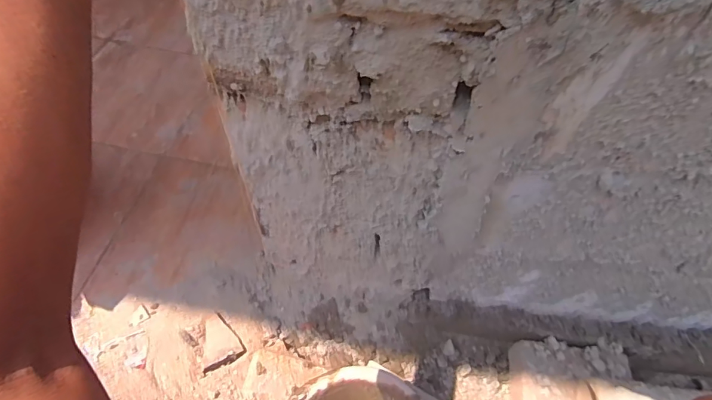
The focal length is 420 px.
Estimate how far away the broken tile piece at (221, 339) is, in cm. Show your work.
Edges: (215, 313), (215, 369)
Real size ≈ 10.8 cm
Size in the image = 369 - 313 = 56 px
Distance = focal length × real size / size in the image = 420 × 10.8 / 56 = 81.0 cm
